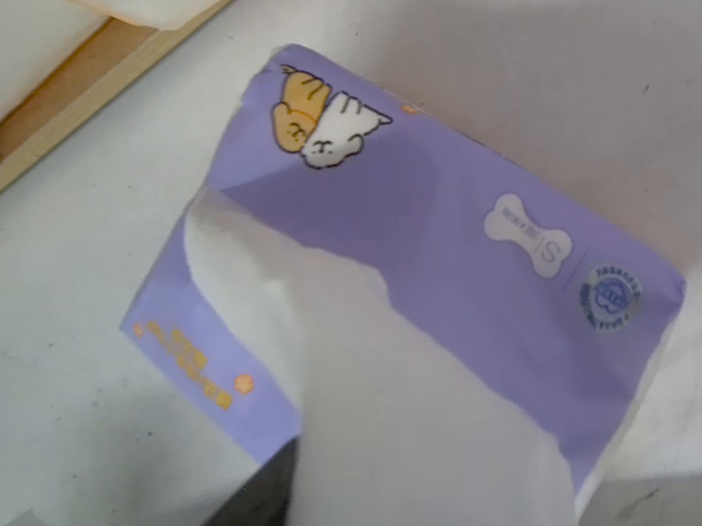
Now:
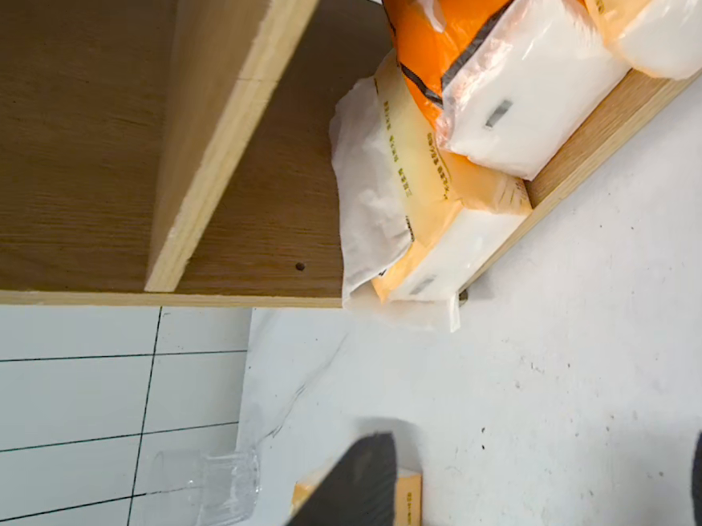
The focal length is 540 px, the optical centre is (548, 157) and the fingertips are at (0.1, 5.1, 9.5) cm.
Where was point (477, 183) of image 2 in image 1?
out of view
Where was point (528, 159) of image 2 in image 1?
out of view
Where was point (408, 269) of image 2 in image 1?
out of view
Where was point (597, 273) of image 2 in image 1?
[89, 239]
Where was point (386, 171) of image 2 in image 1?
out of view
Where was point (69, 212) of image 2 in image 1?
out of view
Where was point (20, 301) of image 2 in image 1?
out of view
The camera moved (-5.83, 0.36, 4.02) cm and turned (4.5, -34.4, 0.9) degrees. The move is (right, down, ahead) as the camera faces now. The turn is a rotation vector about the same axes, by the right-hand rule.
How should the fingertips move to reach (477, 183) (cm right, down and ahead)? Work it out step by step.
Match in image 1: out of view, so can't triangulate
Estimated depth ≈ 26.3 cm
Right of the camera = (x - centre x) * depth / focal length = (477 - 548) * 26.3 / 540 = -3.5 cm
Down from the camera = (y - centre y) * depth / focal length = (183 - 157) * 26.3 / 540 = 1.3 cm
Offset = (right, down, depth) - fingertips = (-3.5, 1.3, 26.3) - (0.1, 5.1, 9.5) = (-3.6, -3.8, 16.8) cm
Would closing now pinch that exact spot? no
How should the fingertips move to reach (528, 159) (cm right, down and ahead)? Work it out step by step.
Match in image 1: out of view, so can't triangulate
Estimated depth ≈ 26.7 cm
Right of the camera = (x - centre x) * depth / focal length = (528 - 548) * 26.7 / 540 = -1.0 cm
Down from the camera = (y - centre y) * depth / focal length = (159 - 157) * 26.7 / 540 = 0.1 cm
Offset = (right, down, depth) - fingertips = (-1.0, 0.1, 26.7) - (0.1, 5.1, 9.5) = (-1.1, -5.0, 17.2) cm
Would closing now pinch that exact spot? no
